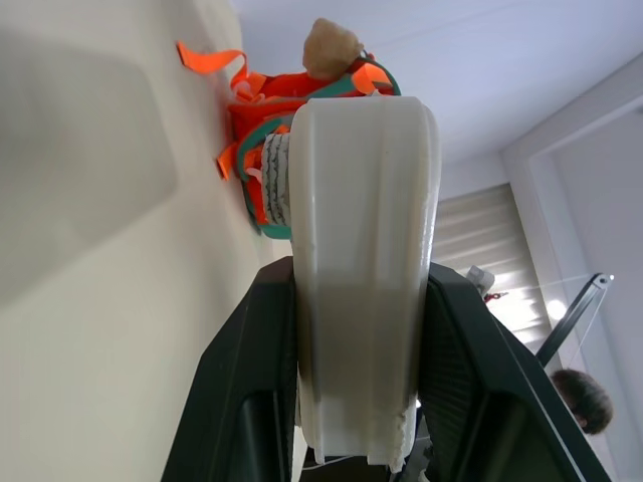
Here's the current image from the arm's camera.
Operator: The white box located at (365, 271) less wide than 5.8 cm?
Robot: Yep.
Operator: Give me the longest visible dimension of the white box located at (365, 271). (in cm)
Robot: Estimated 8.0 cm.
